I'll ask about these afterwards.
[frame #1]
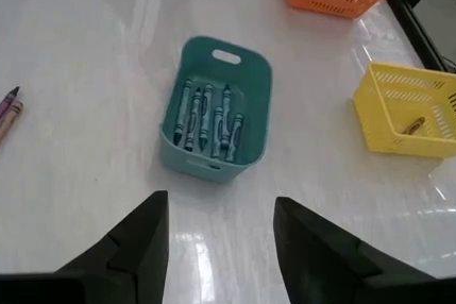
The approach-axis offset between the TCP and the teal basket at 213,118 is 29.7 centimetres.
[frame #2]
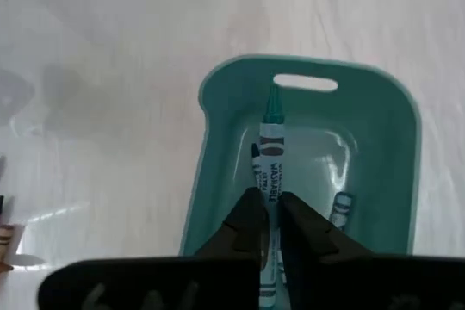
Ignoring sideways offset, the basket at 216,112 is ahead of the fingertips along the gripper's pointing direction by 6.1 centimetres.
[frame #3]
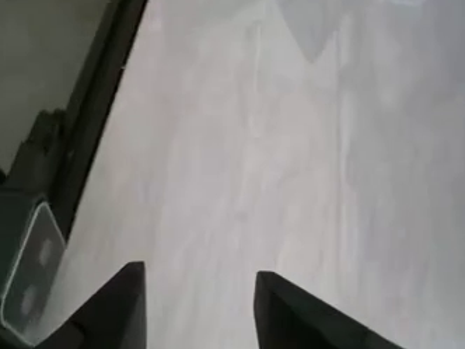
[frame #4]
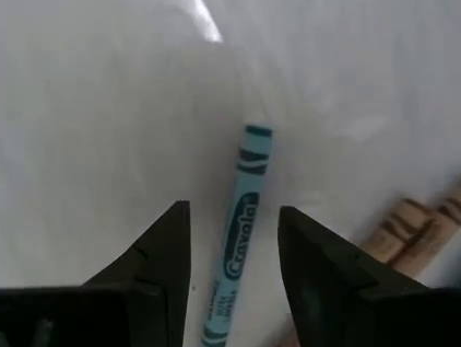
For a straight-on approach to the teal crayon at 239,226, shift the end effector 0.1 centimetres to the right and 0.4 centimetres down.
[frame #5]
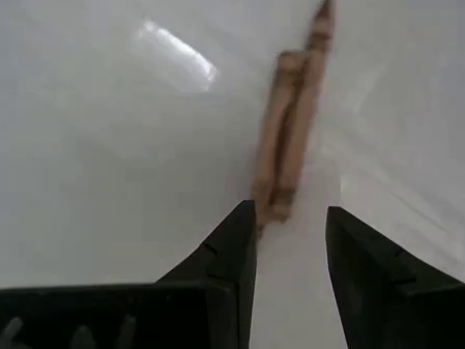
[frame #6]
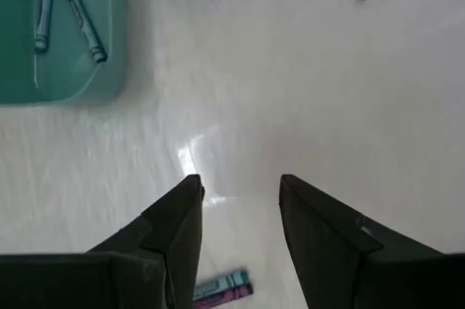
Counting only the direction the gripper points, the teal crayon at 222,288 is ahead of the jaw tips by 8.3 centimetres.
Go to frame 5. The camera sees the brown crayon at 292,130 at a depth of 12.8 centimetres.
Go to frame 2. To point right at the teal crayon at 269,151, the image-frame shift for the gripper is up.
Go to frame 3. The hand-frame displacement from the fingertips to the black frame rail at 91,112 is 4.9 centimetres to the left, 2.4 centimetres up and 13.0 centimetres forward.
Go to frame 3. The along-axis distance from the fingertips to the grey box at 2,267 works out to 2.3 centimetres.
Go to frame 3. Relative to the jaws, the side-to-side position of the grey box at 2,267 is 6.0 centimetres to the left.
